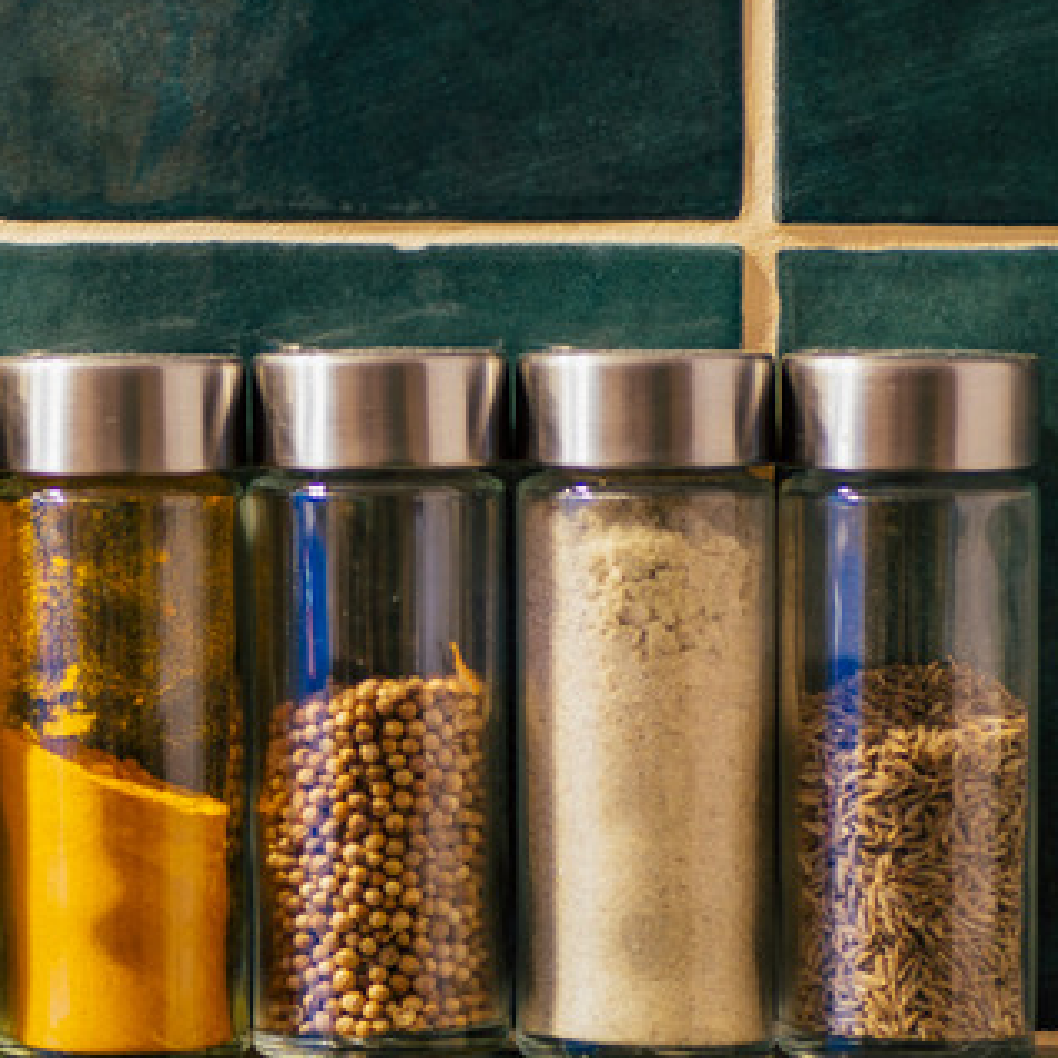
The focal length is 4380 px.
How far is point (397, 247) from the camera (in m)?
0.736
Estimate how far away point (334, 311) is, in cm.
73.7
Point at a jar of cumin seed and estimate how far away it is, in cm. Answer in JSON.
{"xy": [906, 706], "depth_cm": 68.5}
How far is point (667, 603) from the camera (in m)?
0.683
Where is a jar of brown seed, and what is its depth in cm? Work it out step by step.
Location: (377, 706)
Edges: (377, 354), (377, 1053)
Size in the image = 1053 − 354 = 699 px
True size ≈ 11.0 cm
Depth = focal length × true size ÷ size in the image = 4380 × 11.0 ÷ 699 = 68.9 cm
